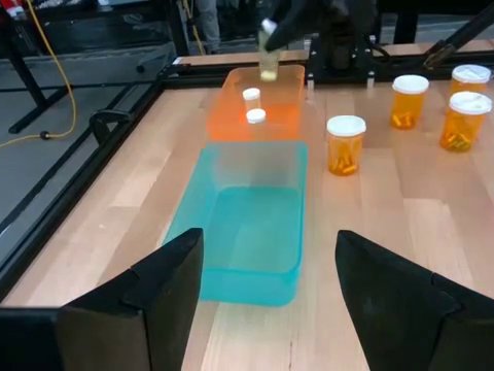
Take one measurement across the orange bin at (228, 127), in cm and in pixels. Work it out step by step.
Real span ≈ 12.7 cm
Edges: (214, 103), (301, 103)
Span in pixels = 301 - 214 = 87 px
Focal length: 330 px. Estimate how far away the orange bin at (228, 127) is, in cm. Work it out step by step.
Distance = focal length × real span / span in pixels = 330 × 12.7 / 87 = 48.2 cm
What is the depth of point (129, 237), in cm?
40.9
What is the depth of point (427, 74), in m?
0.593
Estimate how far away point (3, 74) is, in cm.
352.9
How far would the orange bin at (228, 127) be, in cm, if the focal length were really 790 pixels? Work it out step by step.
Distance = focal length × real span / span in pixels = 790 × 12.7 / 87 = 115.3 cm
